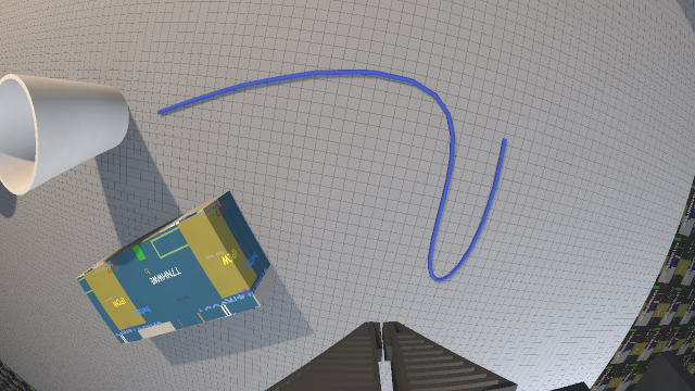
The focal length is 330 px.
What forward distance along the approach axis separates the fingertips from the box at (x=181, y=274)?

Approximately 86 millimetres.

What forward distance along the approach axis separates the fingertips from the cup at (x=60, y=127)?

Approximately 42 millimetres.

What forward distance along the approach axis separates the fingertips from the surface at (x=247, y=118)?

Approximately 125 millimetres.

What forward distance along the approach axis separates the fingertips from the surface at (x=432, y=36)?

Approximately 117 millimetres.

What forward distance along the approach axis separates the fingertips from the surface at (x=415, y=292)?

Approximately 129 millimetres.

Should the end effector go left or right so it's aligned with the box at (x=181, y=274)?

Left.

